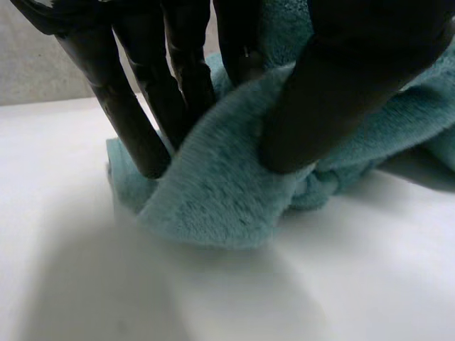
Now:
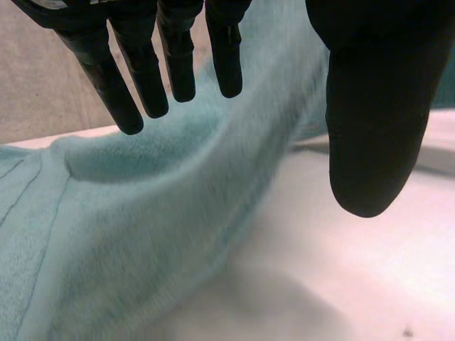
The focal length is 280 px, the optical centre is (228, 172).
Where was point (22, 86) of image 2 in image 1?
[24, 44]
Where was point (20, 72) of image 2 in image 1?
[22, 28]
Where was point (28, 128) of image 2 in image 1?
[29, 91]
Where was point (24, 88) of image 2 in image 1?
[26, 47]
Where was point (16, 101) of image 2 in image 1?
[18, 61]
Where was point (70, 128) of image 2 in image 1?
[74, 94]
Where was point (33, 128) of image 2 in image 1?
[34, 92]
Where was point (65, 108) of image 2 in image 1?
[70, 72]
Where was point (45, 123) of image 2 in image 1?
[47, 87]
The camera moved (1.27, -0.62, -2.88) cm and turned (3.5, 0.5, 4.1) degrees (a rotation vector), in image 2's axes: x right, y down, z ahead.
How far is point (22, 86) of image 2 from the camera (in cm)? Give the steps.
Same point in image 1: (24, 44)
Lens distortion: small
Without the rotation = (24, 44) rotated by (-3.5, -0.5, -4.1) degrees = (17, 78)
Disparity in y = 78 − 86 = -8 px, too small to triangulate
Depth by eye ≈ 54.7 cm
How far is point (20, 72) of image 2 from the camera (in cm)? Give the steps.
Same point in image 1: (22, 28)
Lens distortion: small
Without the rotation = (22, 28) rotated by (-3.5, -0.5, -4.1) degrees = (15, 63)
Disparity in y = 63 − 72 = -9 px, too small to triangulate
Depth by eye ≈ 54.0 cm
